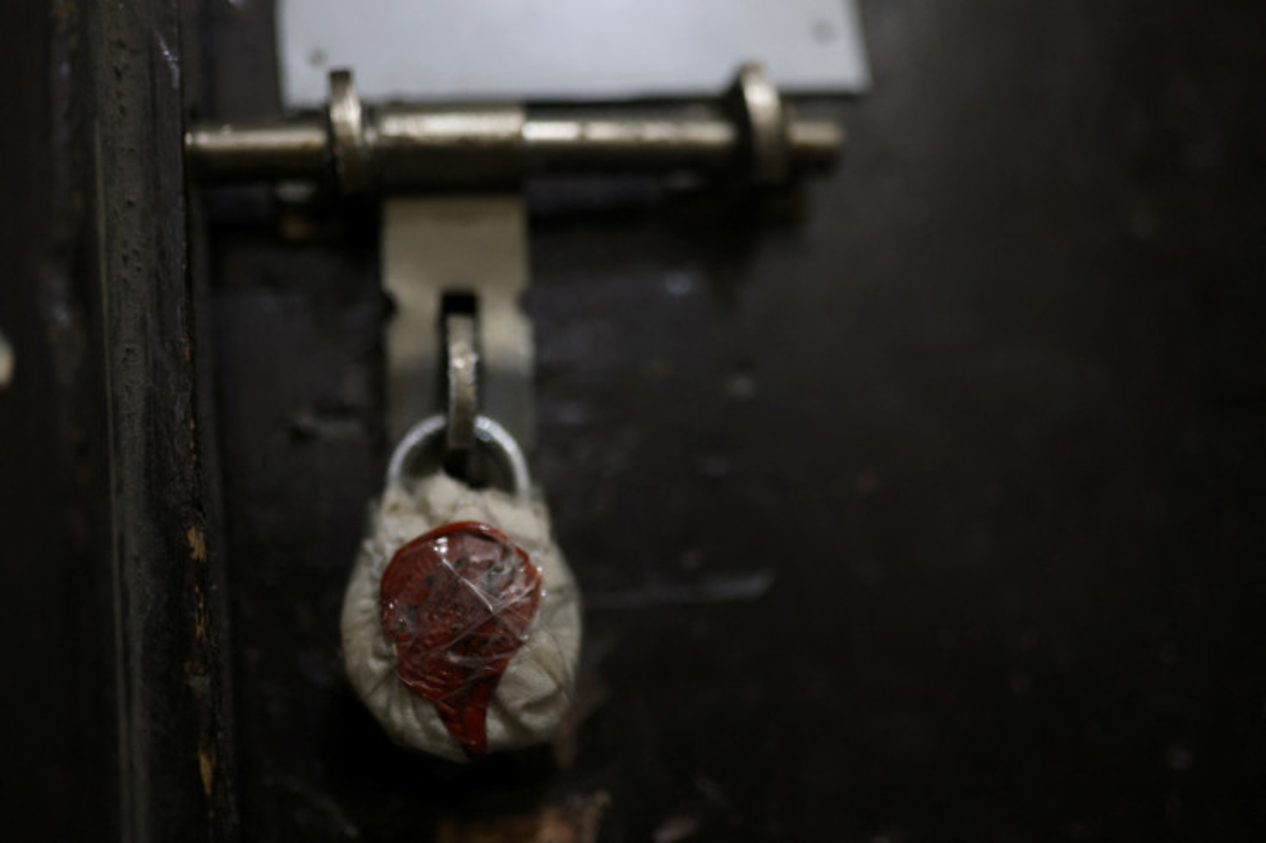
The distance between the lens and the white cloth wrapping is 34.3 centimeters.
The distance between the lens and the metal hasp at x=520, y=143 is 38.4 centimeters.
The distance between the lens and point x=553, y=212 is 41.8 centimeters.
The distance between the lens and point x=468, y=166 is 38.3 centimeters.
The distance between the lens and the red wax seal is 33.9 centimeters.
